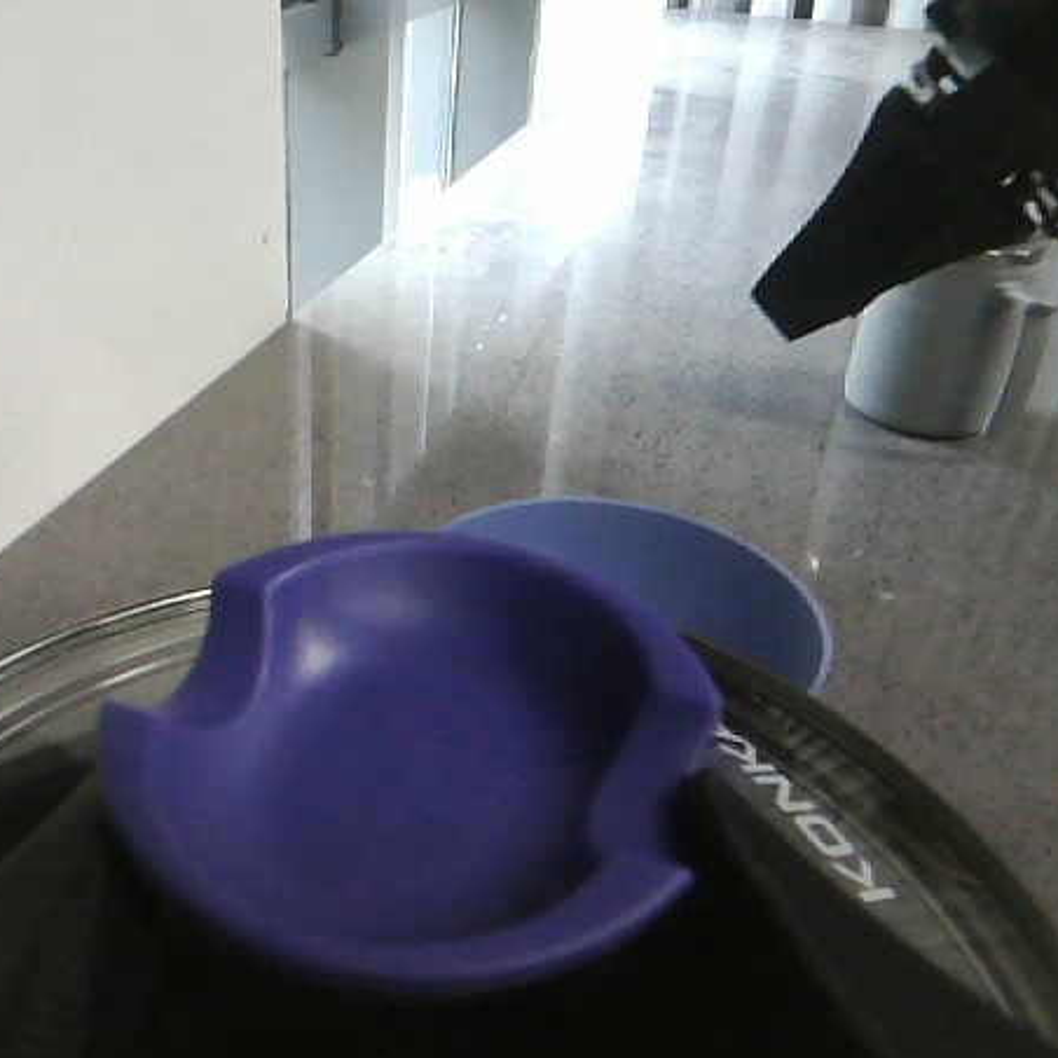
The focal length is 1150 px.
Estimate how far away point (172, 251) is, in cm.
61.4
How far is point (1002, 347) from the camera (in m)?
0.64
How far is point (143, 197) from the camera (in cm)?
57.5
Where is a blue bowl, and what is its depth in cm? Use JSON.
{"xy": [422, 750], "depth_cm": 12.4}
